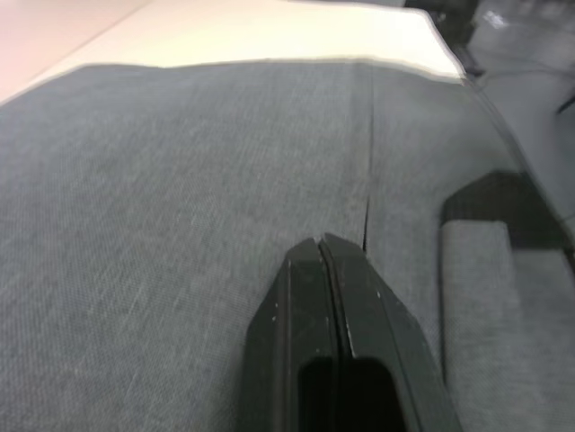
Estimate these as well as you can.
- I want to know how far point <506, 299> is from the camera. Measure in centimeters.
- 8.8 cm
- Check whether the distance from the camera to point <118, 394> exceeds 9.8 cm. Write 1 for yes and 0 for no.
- 0
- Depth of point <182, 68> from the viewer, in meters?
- 0.184 m
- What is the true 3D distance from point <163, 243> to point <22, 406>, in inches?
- 1.8 in
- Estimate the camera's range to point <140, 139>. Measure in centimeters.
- 12.5 cm
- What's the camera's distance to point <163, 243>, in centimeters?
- 9.7 cm
